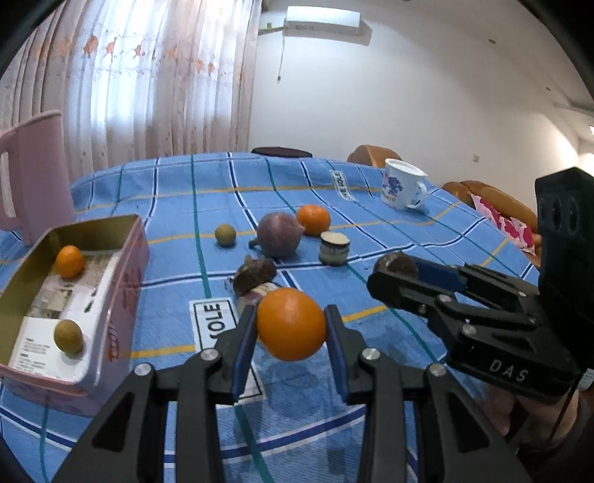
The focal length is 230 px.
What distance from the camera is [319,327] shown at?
0.343 ft

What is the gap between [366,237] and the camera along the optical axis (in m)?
0.315

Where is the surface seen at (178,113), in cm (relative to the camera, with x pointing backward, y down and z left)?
(-115.4, -92.5, 74.0)

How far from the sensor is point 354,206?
0.428 meters

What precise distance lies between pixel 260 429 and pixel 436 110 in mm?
3020

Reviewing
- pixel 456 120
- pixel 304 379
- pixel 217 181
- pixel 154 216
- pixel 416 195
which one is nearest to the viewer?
pixel 304 379

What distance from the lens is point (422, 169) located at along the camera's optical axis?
223.9 centimetres

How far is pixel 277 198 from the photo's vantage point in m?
0.399

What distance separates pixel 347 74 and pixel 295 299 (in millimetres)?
2714

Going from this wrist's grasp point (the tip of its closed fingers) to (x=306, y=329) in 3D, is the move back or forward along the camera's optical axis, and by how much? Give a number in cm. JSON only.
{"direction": "back", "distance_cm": 3.0}

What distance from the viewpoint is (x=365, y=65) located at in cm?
175.1

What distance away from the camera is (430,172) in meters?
2.230

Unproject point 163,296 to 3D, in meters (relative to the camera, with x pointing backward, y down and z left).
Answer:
(-0.177, 0.038, 0.113)

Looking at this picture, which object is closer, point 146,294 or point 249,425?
point 249,425

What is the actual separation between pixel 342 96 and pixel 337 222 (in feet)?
7.921

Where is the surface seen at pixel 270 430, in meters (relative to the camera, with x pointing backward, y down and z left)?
(-0.101, 0.100, 0.011)

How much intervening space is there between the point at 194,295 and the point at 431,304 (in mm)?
178

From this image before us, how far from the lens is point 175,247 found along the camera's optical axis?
23.9 cm

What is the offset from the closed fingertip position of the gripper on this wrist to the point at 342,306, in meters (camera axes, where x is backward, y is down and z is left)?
(-0.065, 0.012, -0.047)

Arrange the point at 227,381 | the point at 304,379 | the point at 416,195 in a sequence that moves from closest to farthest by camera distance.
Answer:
1. the point at 227,381
2. the point at 304,379
3. the point at 416,195

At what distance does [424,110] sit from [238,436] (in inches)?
116.08

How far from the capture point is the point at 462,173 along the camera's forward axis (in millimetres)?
2132

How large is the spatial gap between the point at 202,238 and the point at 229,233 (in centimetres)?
4.0

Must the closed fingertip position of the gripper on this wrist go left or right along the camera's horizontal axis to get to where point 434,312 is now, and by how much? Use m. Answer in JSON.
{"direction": "right", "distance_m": 0.071}

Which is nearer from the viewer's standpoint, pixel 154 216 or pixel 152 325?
pixel 152 325

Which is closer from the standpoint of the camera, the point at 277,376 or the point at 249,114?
the point at 277,376

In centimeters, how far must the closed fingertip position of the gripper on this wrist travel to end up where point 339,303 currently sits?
8.2
